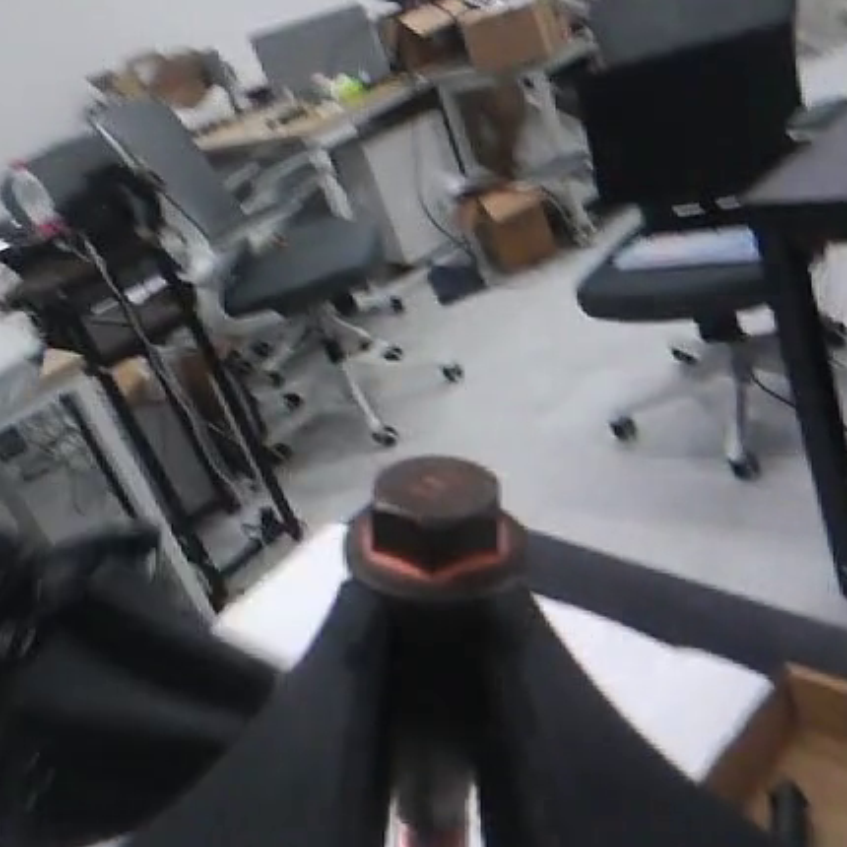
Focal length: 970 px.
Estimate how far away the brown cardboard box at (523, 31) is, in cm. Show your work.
True size ≈ 33.0 cm
Endpoints: (467, 46), (565, 21)
Apparent size = sqrt((565 - 467)^2 + (46 - 21)^2) = 101 px
Depth = focal length * true size / apparent size = 970 * 33.0 / 101 = 316.9 cm
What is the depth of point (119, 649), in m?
0.262
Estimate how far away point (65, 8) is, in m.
3.984
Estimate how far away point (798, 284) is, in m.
1.420
